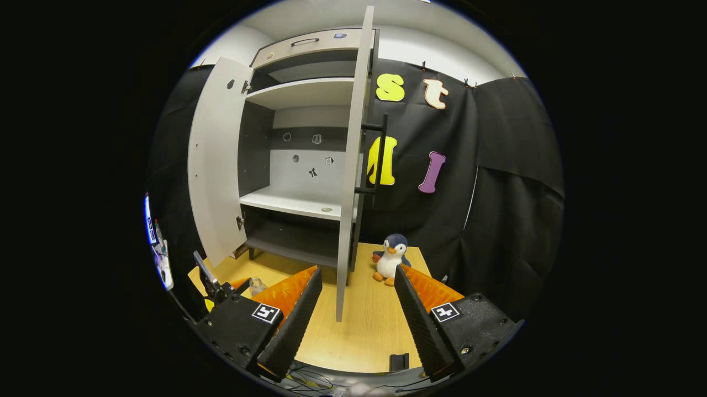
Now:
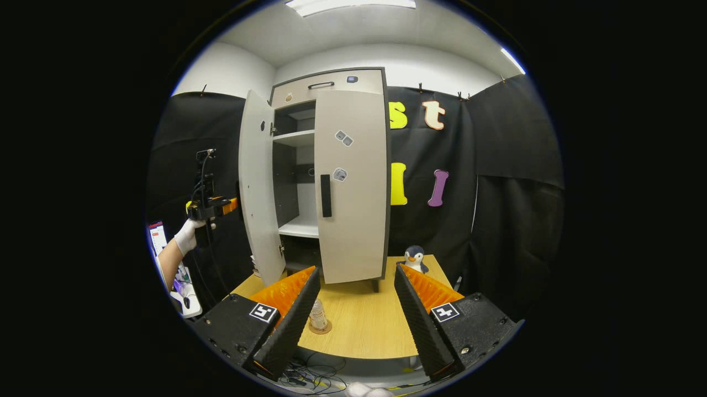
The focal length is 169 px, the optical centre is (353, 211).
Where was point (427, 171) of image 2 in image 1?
[421, 151]
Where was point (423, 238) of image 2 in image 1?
[408, 227]
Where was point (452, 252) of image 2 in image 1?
[440, 247]
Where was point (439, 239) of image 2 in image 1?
[427, 230]
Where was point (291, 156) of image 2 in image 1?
[268, 119]
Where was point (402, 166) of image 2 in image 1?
[393, 141]
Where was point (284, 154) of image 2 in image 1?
[258, 116]
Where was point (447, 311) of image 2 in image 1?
on the gripper
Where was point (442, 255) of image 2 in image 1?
[428, 249]
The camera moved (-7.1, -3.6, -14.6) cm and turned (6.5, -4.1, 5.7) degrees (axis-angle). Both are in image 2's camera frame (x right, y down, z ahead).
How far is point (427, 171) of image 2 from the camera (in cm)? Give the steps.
Same point in image 1: (421, 151)
Lens distortion: too large to triangulate
Depth ~ 103.2 cm
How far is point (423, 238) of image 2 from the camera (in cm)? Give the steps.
Same point in image 1: (408, 227)
Lens distortion: small
Without the rotation = (408, 227) rotated by (-6.5, 4.1, -5.7) degrees = (425, 241)
Disparity in y = 241 - 238 = 3 px, too small to triangulate
Depth ~ 116.8 cm
